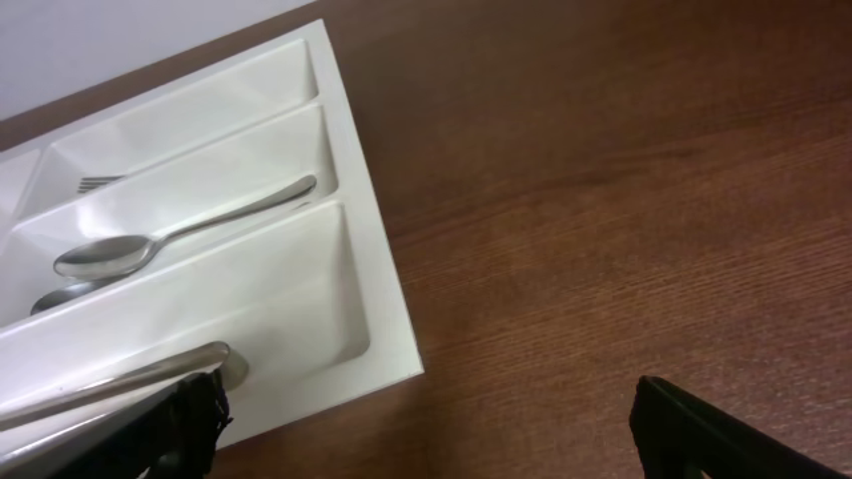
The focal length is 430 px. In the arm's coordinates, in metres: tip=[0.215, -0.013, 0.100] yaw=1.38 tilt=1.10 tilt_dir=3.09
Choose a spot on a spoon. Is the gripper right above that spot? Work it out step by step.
Spoon: pixel (113, 257)
Where the gripper would land: (488, 478)
Error right in the image ≈ -0.255 m
Error up in the image ≈ 0.144 m
Image right, in the arm's axes = (cos(yaw), sin(yaw)) = (cos(1.38), sin(1.38)) = (0.190, 0.982)
Image up, in the arm's axes = (-sin(yaw), cos(yaw)) = (-0.982, 0.190)
Move = error right · image right + error up · image up = -0.255 · (0.190, 0.982) + 0.144 · (-0.982, 0.190) = (-0.190, -0.223) m
Goal = tip + move = (0.215, -0.013) + (-0.190, -0.223) = (0.025, -0.236) m
Length of the move = √((-0.190)² + (-0.223)²) = 0.293 m
Lined up (within 0.02 m)? 0.293 ≥ 0.02, so no
